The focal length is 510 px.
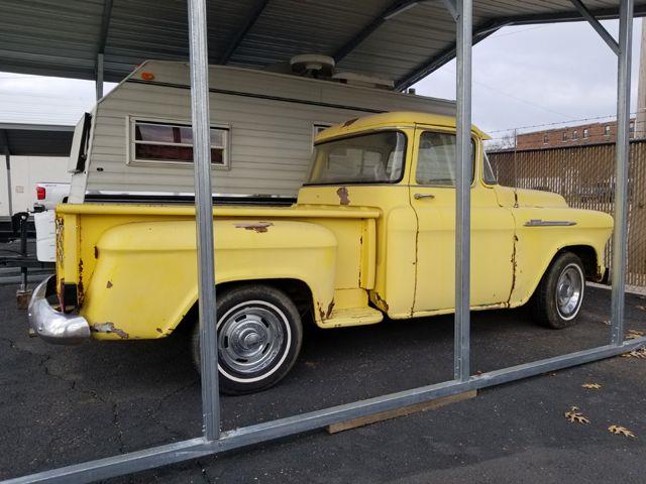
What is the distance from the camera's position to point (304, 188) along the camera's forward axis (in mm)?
5387

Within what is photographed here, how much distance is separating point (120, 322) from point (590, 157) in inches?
308

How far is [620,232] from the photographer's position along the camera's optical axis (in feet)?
14.8

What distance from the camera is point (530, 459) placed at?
2.88 m

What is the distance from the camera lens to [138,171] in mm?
6484

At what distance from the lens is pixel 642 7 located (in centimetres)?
595

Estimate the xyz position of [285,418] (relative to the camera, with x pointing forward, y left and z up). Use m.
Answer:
(3.03, 0.23, -1.06)

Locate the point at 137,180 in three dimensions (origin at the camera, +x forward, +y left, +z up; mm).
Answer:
(6473, 2364, 779)

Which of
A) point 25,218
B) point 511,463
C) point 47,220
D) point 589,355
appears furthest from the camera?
point 25,218

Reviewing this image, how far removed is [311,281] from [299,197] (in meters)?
1.90

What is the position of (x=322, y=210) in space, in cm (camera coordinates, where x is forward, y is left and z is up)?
(383, 0, 24)

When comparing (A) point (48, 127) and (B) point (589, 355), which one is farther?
(A) point (48, 127)

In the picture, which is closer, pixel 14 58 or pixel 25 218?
pixel 25 218

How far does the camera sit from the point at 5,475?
266cm

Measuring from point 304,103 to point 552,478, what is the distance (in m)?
5.89

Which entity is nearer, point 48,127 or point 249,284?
point 249,284

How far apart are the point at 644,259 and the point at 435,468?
660 centimetres

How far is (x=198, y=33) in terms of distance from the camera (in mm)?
2559

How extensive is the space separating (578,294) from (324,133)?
130 inches

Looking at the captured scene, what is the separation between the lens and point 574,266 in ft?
18.0

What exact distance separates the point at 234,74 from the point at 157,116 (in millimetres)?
1192

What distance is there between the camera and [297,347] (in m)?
3.77

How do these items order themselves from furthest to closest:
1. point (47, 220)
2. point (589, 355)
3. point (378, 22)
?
point (378, 22) > point (47, 220) > point (589, 355)
